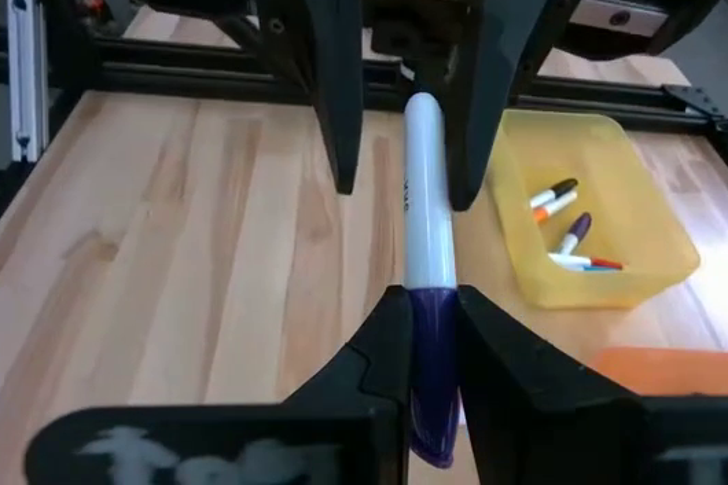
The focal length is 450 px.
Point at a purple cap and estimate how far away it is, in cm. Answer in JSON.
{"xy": [581, 224], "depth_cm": 41.7}
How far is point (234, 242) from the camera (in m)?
0.368
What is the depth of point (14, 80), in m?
0.389
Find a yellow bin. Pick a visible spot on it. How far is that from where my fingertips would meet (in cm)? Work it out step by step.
Where the fingertips would meet: at (439, 312), depth ≈ 10.9 cm
Yellow bin: at (554, 147), depth ≈ 46.4 cm
Forward = object depth − fingertip depth = 46.4 − 10.9 = 35.5 cm
Right of the fingertips ≈ 15.4 cm
Down from the fingertips ≈ -11.0 cm
Straight-line distance = √(forward² + right² + down²) = √(35.5² + 15.4² + (-11.0)²) = 40.2 cm
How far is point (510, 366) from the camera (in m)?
0.068
